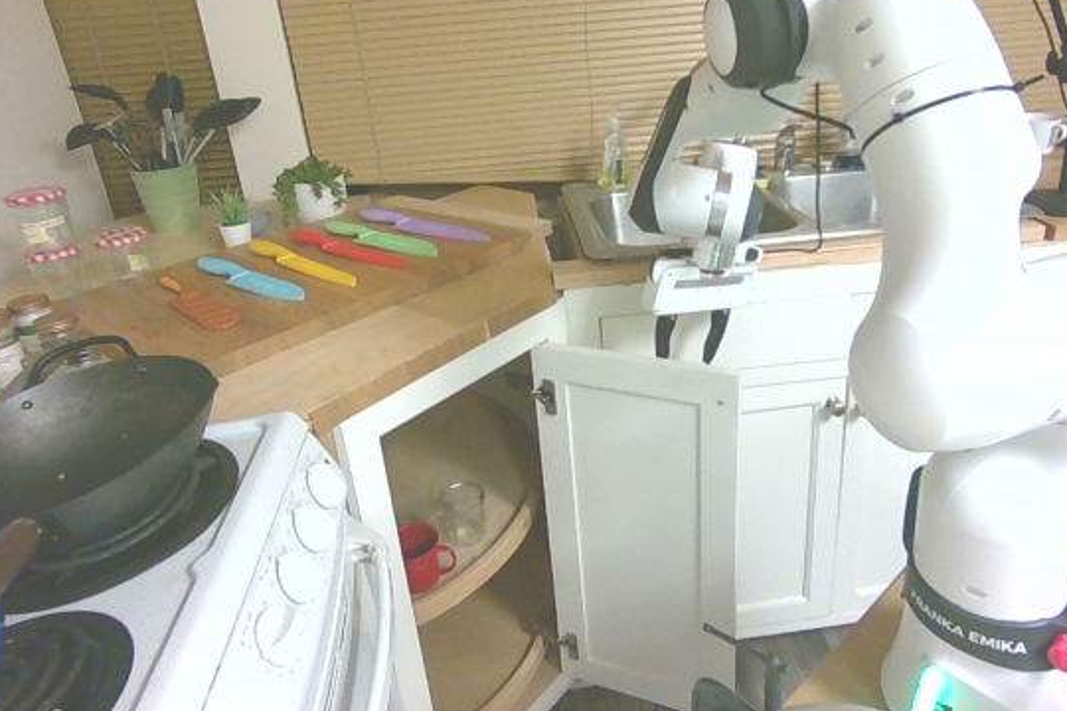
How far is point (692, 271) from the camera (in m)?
1.14
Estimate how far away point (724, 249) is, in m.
1.12
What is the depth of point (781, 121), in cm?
84.2
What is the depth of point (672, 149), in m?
0.93
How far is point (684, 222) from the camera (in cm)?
102.0
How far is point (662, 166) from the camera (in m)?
0.96
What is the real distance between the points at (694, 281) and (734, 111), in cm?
35.9
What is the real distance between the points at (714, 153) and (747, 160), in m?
0.05
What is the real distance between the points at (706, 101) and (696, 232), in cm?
21.7
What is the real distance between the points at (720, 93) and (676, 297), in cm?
37.5
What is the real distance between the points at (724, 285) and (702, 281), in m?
0.04
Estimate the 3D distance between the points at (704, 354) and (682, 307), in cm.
13.0
